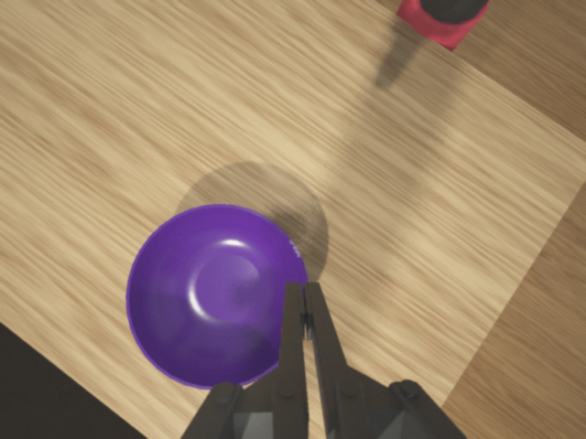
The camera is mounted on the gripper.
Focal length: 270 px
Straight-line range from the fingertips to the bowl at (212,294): 18cm.
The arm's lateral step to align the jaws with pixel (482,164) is 21cm right.
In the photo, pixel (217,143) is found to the left of the gripper.
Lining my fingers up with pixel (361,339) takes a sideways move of 7cm right.
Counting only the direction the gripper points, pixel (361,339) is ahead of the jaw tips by 13cm.
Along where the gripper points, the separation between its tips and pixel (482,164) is 19cm.
